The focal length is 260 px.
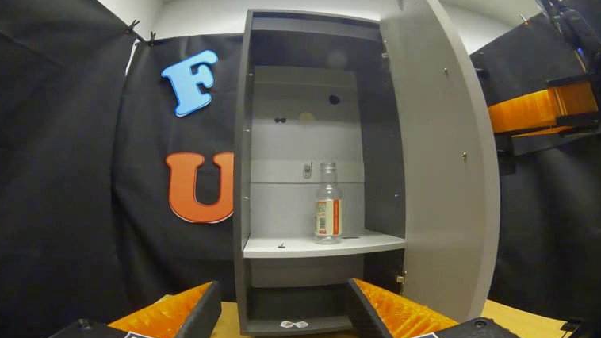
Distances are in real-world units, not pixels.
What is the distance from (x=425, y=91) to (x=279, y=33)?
1.294ft

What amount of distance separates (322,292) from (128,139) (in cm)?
95.9

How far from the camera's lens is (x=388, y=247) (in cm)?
45.0

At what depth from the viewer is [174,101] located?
960 mm

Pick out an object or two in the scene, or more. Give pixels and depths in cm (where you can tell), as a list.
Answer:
- cabinet shelf (311, 249): 44.6 cm
- cabinet door (440, 146)
- bottle (327, 203): 54.1 cm

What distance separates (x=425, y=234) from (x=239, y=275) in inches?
13.58

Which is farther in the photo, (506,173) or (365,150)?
(506,173)

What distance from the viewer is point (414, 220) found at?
442 millimetres

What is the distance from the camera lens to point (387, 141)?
1.985 ft

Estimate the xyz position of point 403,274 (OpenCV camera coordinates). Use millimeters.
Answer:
(205, 234, 432)

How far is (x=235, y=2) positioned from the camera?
1.744 metres

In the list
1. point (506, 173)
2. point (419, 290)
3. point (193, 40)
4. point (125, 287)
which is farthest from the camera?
point (193, 40)

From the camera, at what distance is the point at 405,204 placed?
0.497 m

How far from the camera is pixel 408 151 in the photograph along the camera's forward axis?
491 millimetres

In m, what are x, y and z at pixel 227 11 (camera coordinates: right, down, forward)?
(-0.603, -1.529, 1.718)

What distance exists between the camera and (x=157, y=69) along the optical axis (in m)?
0.985

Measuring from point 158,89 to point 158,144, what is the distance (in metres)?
0.311

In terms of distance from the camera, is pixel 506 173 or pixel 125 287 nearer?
pixel 125 287
